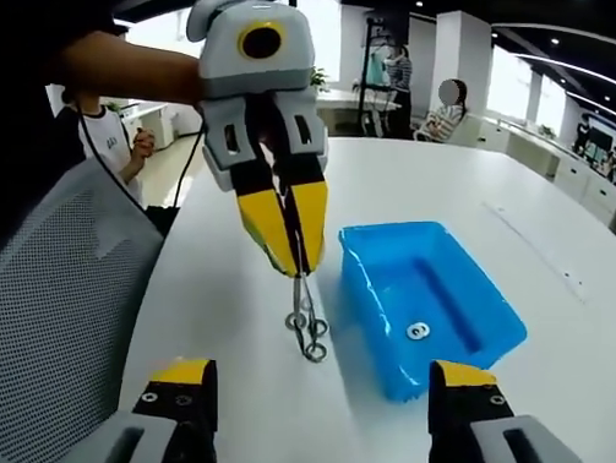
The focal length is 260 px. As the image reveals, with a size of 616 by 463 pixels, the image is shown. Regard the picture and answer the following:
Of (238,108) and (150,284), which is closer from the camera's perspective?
(238,108)

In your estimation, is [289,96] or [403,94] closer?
[289,96]

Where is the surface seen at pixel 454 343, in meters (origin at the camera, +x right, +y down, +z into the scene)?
(0.134, 0.102, 0.193)

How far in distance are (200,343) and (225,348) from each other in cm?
2.5

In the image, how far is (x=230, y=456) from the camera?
0.12 m

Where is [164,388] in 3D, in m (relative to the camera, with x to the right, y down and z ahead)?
(-0.047, 0.049, 0.063)

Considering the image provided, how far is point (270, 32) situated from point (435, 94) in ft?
15.20

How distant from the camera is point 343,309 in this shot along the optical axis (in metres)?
0.24

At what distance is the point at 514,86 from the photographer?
10.888 feet

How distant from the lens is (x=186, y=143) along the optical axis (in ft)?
12.08

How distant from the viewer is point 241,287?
260 mm

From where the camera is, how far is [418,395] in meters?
0.15

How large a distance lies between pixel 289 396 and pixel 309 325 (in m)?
0.07

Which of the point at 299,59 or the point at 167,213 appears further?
the point at 167,213

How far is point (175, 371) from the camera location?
0.07 meters

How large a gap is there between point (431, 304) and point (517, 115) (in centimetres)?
588.9

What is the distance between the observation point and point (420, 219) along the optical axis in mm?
376
